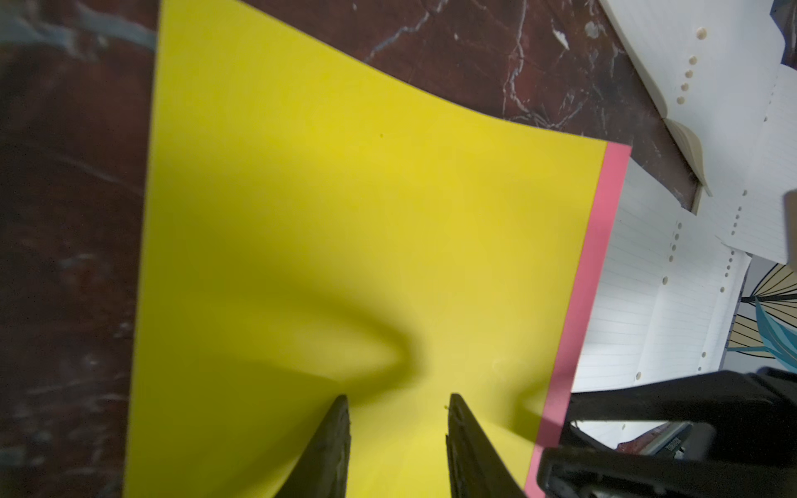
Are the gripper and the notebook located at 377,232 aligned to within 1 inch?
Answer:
No.
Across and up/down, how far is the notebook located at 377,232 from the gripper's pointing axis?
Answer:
7 mm to the left and 50 mm up.
